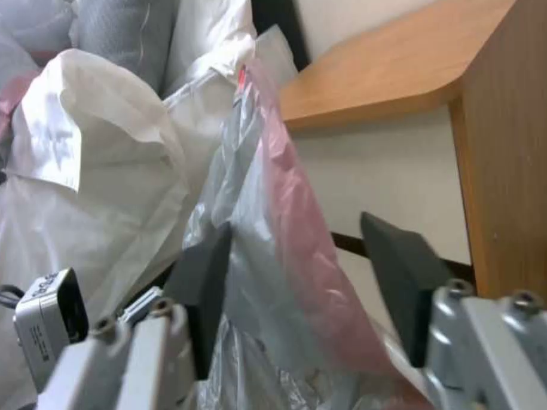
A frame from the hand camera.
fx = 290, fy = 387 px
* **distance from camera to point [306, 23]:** 742 mm
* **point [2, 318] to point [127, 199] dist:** 199 mm
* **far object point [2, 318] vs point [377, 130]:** point [2, 318]
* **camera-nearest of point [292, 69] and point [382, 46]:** point [382, 46]
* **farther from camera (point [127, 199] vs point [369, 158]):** point [127, 199]
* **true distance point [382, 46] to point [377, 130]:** 193 mm
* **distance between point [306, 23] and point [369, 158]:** 494 mm
